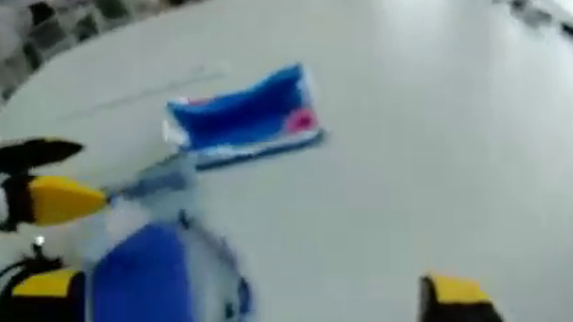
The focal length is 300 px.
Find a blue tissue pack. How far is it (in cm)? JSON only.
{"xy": [269, 117], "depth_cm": 26.8}
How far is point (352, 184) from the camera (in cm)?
20.3
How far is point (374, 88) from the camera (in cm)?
28.6
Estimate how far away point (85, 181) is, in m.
0.28
